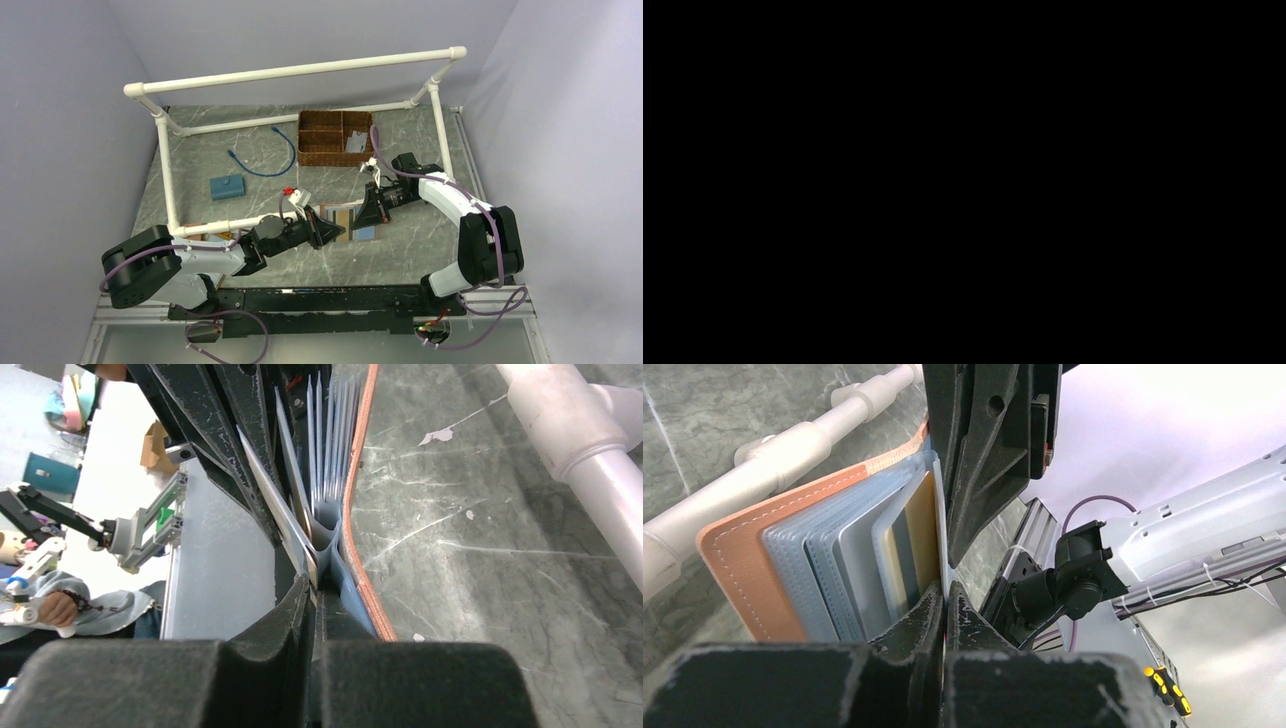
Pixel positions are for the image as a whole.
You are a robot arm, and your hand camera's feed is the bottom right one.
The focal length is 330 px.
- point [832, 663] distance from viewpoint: 3.3 centimetres
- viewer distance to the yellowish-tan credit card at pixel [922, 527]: 14.5 centimetres
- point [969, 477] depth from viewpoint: 16.0 centimetres
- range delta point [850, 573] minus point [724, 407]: -16.2 centimetres
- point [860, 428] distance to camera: 39.7 centimetres
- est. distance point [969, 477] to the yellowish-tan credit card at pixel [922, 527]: 3.6 centimetres
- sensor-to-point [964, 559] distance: 42.4 centimetres
